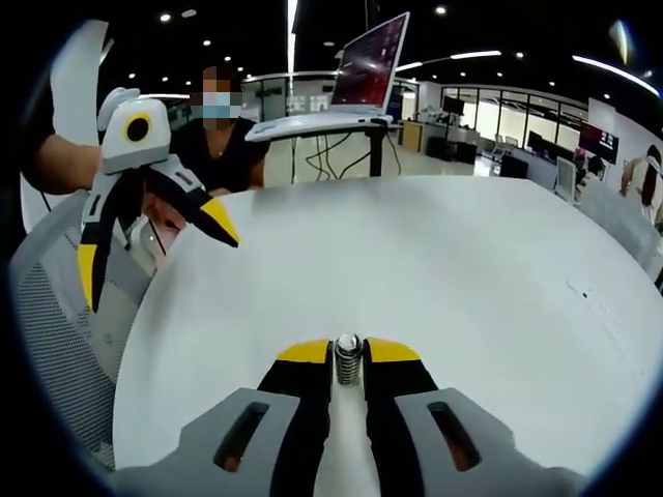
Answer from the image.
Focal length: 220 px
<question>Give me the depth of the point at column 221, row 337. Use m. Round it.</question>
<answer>0.16 m</answer>
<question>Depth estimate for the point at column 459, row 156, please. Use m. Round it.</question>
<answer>4.10 m</answer>
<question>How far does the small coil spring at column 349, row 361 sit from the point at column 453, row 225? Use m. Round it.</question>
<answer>0.29 m</answer>
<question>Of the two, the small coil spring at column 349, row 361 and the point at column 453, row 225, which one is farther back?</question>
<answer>the point at column 453, row 225</answer>
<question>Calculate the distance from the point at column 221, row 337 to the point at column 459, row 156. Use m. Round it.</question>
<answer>5.22 m</answer>
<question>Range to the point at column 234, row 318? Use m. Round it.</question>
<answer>0.18 m</answer>
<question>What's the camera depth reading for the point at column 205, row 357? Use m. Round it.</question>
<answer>0.14 m</answer>
